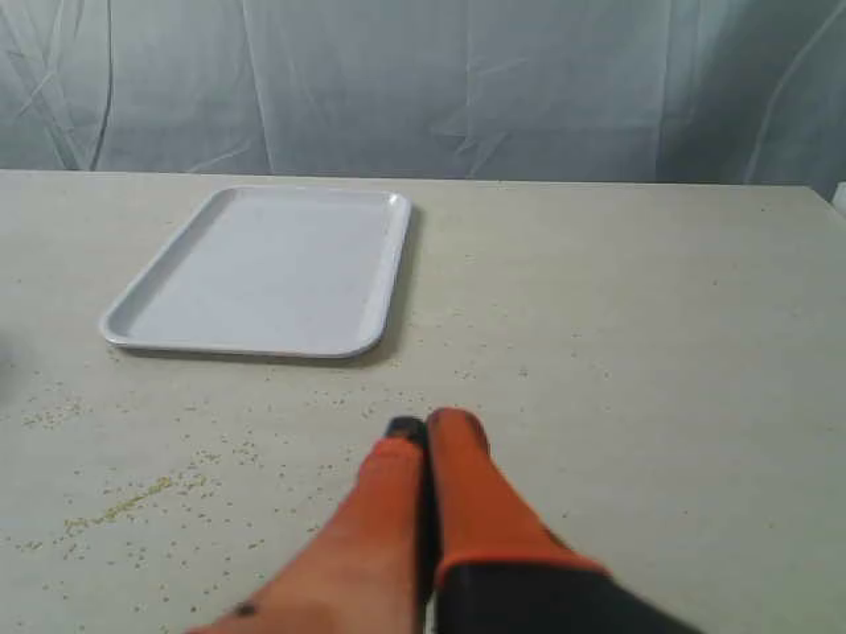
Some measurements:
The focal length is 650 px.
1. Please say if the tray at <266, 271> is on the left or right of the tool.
I'm going with left.
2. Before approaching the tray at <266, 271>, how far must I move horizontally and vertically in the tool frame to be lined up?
You'd move 12.1 cm to the left and 9.5 cm down.
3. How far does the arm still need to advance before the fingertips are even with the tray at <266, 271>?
Around 39.4 cm to go.
